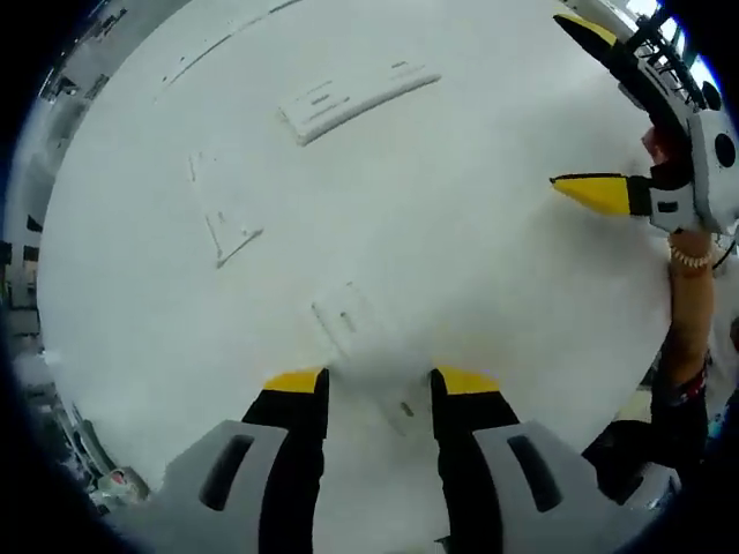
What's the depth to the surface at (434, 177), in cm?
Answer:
That's 12.8 cm.
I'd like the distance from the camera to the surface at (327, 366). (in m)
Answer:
Around 0.128 m.
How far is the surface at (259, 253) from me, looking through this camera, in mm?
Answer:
The depth is 131 mm.
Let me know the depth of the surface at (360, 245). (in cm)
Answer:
About 12.9 cm.
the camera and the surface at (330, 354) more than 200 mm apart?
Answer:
no
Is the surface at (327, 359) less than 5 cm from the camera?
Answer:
no
